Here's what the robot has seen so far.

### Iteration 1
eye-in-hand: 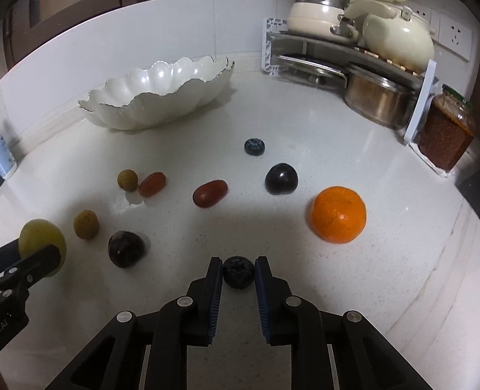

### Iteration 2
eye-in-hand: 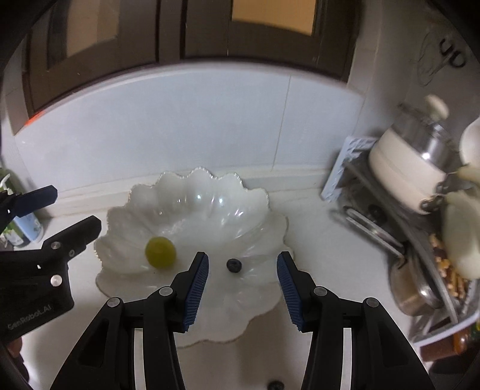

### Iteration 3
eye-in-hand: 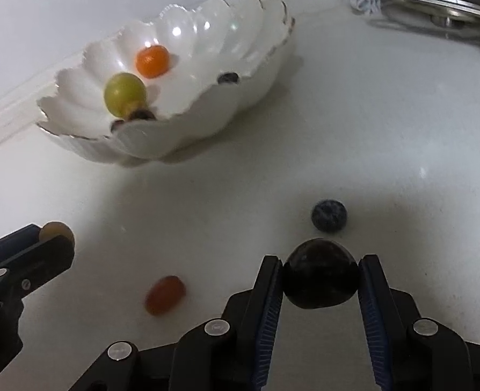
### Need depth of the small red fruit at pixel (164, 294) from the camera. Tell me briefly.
About 195 mm.

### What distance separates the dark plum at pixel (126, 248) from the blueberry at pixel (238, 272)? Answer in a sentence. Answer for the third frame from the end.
My estimate is 82 mm.

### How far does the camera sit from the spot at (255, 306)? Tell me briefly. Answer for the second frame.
Roughly 196 mm.

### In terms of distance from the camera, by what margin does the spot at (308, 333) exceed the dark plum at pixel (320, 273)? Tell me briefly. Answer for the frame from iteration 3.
58 mm, approximately.

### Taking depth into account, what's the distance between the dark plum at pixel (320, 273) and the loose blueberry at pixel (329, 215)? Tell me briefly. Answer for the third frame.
Close to 95 mm.

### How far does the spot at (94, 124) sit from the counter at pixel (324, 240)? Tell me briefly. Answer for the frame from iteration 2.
Looks like 473 mm.

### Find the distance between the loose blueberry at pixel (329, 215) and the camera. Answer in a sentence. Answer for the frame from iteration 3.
Its depth is about 200 mm.

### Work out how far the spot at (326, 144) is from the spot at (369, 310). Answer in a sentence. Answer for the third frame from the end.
My estimate is 206 mm.

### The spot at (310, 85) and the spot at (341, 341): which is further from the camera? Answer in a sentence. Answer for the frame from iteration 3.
It would be the spot at (310, 85).

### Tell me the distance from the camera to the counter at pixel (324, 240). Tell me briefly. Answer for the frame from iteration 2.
About 330 mm.

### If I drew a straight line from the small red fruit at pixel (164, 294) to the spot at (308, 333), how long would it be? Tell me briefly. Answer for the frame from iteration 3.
88 mm

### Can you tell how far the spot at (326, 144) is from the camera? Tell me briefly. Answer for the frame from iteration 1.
About 246 mm.

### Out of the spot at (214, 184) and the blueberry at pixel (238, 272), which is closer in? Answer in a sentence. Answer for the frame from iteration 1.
That's the blueberry at pixel (238, 272).

